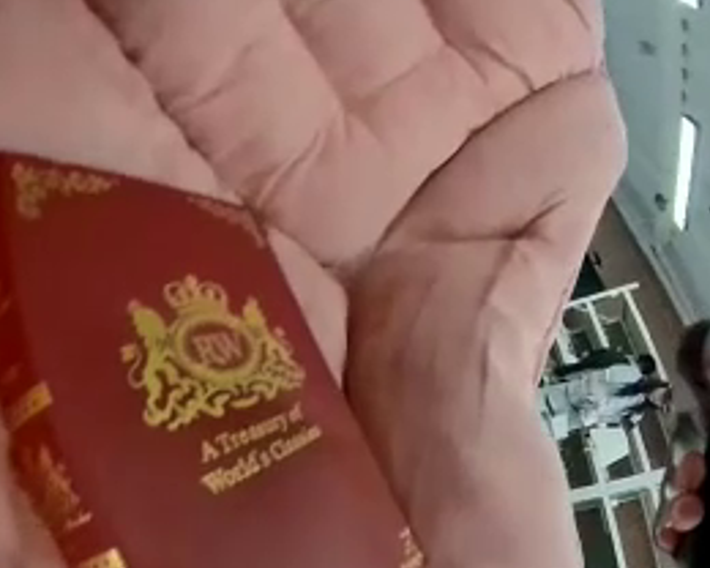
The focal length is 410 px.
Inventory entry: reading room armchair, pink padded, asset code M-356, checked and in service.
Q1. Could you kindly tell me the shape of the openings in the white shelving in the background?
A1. The openings in the white shelving are rectangular.

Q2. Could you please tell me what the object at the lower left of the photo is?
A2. It is a dark red book with gold decoration.

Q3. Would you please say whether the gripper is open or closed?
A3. I'm sorry, but that can't be told, as the gripper's jaws aren't clearly in view.

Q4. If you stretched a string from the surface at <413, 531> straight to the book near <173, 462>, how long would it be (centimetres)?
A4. 17.3 centimeters

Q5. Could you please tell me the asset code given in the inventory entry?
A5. The asset code is M-356.

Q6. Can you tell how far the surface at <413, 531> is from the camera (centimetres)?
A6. 23.3 centimeters

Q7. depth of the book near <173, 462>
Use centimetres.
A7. 13.5 centimeters

